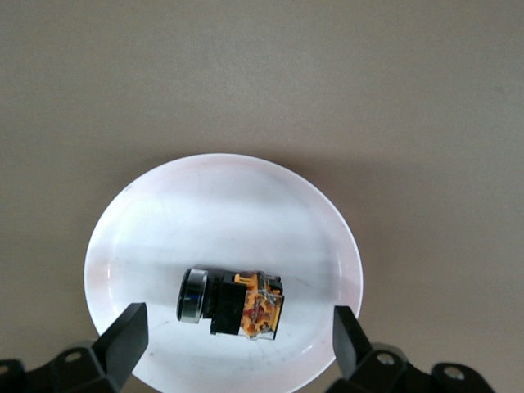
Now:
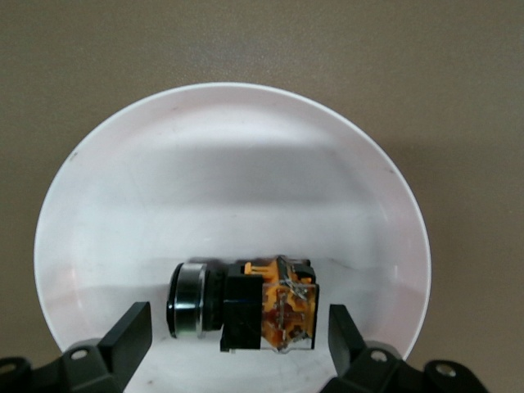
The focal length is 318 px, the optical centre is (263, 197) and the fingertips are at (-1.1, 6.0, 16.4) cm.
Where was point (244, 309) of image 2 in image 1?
[231, 306]
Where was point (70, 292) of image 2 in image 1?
[104, 280]
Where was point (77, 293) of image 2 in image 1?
[109, 281]
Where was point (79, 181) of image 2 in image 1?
[126, 203]
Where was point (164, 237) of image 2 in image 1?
[179, 248]
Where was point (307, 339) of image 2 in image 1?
[271, 332]
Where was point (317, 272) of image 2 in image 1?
[284, 286]
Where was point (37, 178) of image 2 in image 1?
[97, 200]
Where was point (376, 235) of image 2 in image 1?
[329, 265]
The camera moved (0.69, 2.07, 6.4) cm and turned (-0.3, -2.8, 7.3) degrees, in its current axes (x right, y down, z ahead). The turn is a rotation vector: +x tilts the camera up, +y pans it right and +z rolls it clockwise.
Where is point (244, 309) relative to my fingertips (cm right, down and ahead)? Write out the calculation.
Same point in image 1: (231, 306)
Lens distortion: small
Without the rotation = (231, 306) rotated by (0.3, 2.8, -7.3) degrees = (261, 306)
Shift in x = 261 - 244 = 17 px
Pixels from centre = 261 - 263 = -2 px
Depth = (focal length × move right - pixels from centre × move ahead) / shift = (318 × 0.69 - (-2) × 6.4) / 17 = (219.42 - (-12.8)) / 17 = 232.22 / 17 = 13.7 cm
Right of the camera = (x - centre x) × depth / focal length = (244 - 263) × 13.7 / 318 = -0.8 cm
Down from the camera = (y - centre y) × depth / focal length = (309 - 197) × 13.7 / 318 = 4.8 cm
From the fingertips = (right, down, depth) - fingertips = (-0.8, 4.8, 13.7) - (-1.1, 6.0, 16.4) = (0.3, -1.2, -2.7) cm
Between the fingers? maybe
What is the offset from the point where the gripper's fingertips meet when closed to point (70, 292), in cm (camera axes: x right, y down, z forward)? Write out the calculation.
Same point in image 1: (104, 280)
Lens distortion: small
Without the rotation = (104, 280) rotated by (0.3, 2.8, -7.3) degrees = (134, 295)
Shift in x = 134 - 70 = 64 px
Pixels from centre = 134 - 263 = -129 px
Depth = (focal length × move right - pixels from centre × move ahead) / shift = (318 × 0.69 - (-129) × 6.4) / 64 = (219.42 - (-825.6)) / 64 = 1045.02 / 64 = 16.3 cm
Right of the camera ≈ -10.1 cm
Down from the camera ≈ 4.9 cm
From the fingertips = (right, down, depth) - fingertips = (-10.1, 4.9, 16.3) - (-1.1, 6.0, 16.4) = (-9.0, -1.1, -0.1) cm
Between the fingers? no
